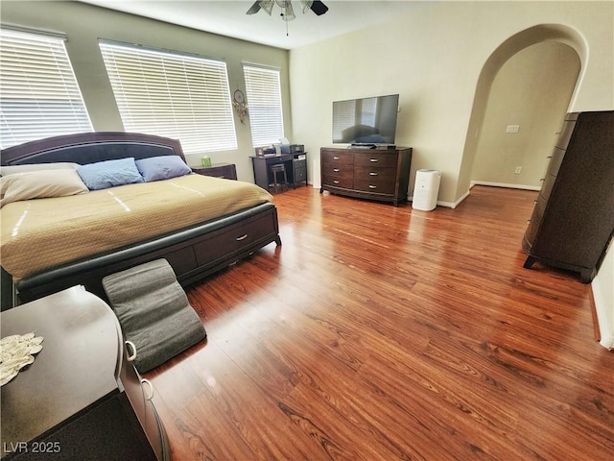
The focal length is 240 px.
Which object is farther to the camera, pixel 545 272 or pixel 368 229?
pixel 368 229

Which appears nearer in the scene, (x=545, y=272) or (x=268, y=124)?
(x=545, y=272)

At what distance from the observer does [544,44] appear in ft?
12.3

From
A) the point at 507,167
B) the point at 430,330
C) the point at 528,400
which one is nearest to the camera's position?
the point at 528,400

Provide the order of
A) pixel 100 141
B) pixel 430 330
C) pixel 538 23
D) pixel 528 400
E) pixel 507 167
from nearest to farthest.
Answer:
pixel 528 400 < pixel 430 330 < pixel 538 23 < pixel 100 141 < pixel 507 167

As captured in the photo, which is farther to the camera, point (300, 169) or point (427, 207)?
point (300, 169)

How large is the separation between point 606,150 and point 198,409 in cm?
292

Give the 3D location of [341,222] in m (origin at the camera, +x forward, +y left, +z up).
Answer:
(3.25, -0.46, 0.11)

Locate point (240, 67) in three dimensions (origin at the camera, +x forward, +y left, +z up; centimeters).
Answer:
(411, 114, 279)

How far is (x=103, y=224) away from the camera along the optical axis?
5.06 feet

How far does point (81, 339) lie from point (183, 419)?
0.61 m

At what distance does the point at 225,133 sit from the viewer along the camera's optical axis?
4.25m

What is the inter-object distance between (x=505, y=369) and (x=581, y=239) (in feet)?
4.46

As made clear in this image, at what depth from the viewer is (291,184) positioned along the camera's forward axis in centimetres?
515

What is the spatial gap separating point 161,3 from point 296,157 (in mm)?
2823

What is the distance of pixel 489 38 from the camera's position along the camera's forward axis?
276 centimetres

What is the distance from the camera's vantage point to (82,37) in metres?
2.74

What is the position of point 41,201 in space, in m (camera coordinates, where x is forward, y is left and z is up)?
(2.08, 2.30, 0.25)

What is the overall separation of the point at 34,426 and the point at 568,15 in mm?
4413

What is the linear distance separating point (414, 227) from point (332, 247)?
1174 millimetres

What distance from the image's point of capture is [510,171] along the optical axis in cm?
446

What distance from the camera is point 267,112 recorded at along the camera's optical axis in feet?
15.6

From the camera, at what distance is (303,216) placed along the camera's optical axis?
3.51 m
